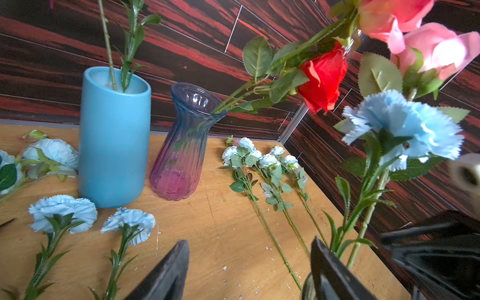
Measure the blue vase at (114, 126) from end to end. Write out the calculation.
Real size ≈ 21.8 cm
Edges: (111, 207), (117, 69)
Size in pixels = √((117 − 111)² + (207 − 69)²) = 138 px
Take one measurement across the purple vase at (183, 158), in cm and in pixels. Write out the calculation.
Real size ≈ 22.5 cm
Edges: (174, 199), (201, 88)
Size in pixels = √((201 − 174)² + (199 − 88)²) = 114 px
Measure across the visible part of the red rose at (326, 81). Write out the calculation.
Real size ≈ 5.1 cm
Edges: (313, 58), (337, 99)
Size in pixels = √((337 − 313)² + (99 − 58)²) = 48 px
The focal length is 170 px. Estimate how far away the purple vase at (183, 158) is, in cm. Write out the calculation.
Depth = focal length × real size / size in pixels = 170 × 22.5 / 114 = 33.6 cm
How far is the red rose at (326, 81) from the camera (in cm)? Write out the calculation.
Depth = focal length × real size / size in pixels = 170 × 5.1 / 48 = 18.1 cm
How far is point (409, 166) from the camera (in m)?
0.158
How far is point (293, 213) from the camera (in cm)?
53.5
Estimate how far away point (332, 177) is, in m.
0.744
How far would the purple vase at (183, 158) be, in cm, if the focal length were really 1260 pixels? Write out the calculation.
Depth = focal length × real size / size in pixels = 1260 × 22.5 / 114 = 248.7 cm
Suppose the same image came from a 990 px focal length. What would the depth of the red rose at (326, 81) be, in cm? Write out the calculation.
Depth = focal length × real size / size in pixels = 990 × 5.1 / 48 = 105.2 cm
